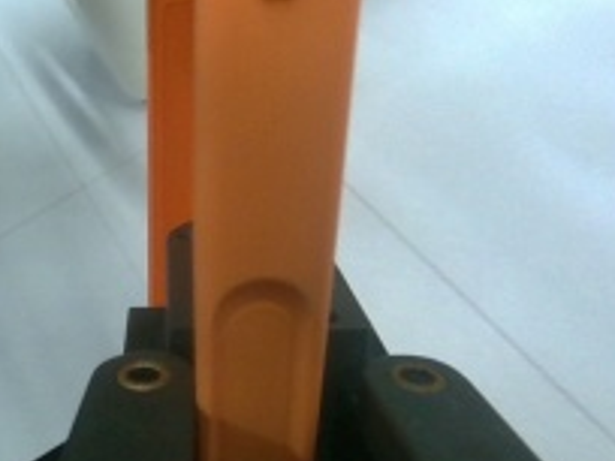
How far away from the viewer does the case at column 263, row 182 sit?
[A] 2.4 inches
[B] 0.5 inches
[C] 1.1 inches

A

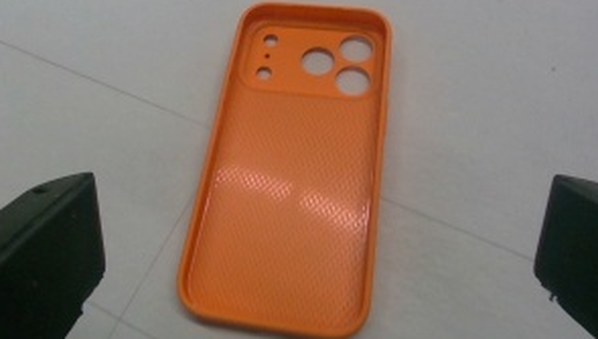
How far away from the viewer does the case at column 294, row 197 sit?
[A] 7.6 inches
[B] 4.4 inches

A

